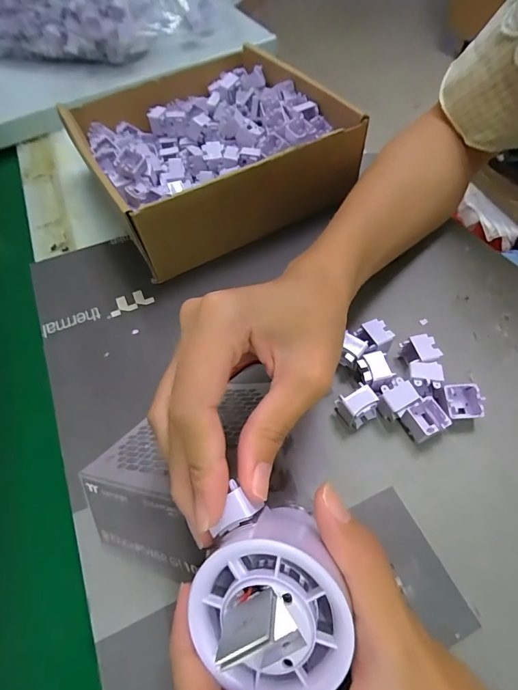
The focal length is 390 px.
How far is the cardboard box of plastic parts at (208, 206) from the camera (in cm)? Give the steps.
Edges: (128, 228), (369, 118)
Physical size ≈ 24.9 cm
Size in pixels = √((369 − 128)² + (228 − 118)²) = 265 px
Distance = focal length × physical size ÷ size in pixels = 390 × 24.9 ÷ 265 = 36.6 cm
